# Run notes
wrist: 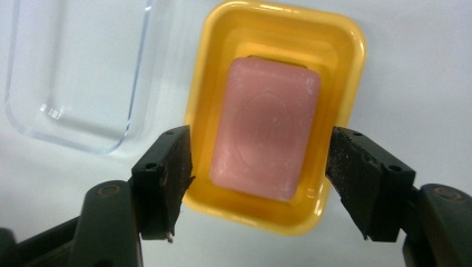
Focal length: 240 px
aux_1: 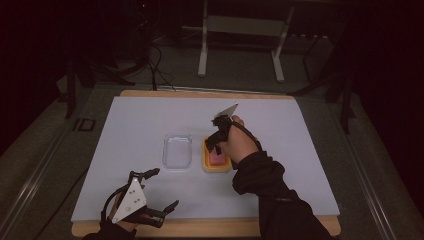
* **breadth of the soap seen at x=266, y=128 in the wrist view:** 5.0 cm
